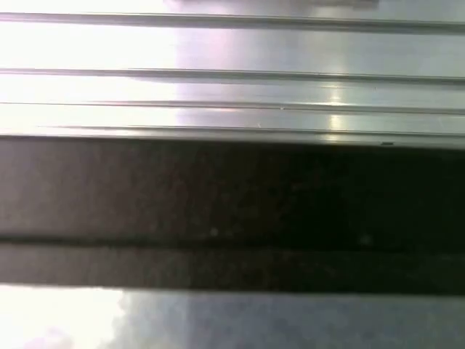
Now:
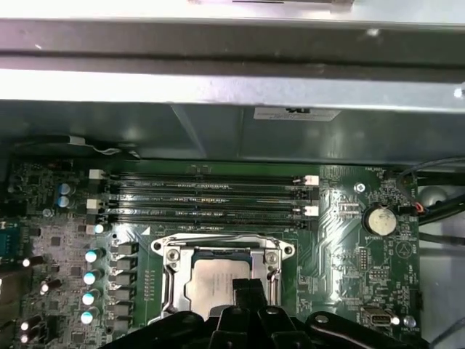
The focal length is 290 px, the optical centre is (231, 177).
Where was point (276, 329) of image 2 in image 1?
on the gripper
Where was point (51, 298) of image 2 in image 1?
out of view
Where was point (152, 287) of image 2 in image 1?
out of view
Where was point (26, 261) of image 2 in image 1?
out of view
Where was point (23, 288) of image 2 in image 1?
out of view
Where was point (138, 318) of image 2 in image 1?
out of view
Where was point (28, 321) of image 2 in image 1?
out of view
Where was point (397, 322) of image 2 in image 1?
out of view
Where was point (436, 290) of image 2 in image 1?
out of view
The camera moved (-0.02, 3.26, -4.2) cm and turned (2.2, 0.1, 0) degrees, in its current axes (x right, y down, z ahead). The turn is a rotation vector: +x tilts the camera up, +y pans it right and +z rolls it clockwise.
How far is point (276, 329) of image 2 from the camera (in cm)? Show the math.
In image 1: it moves with the camera, so can't triangulate
Depth by eye ~ 10.0 cm
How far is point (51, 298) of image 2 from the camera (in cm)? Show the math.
In image 1: out of view, so can't triangulate
Depth by eye ~ 20.4 cm
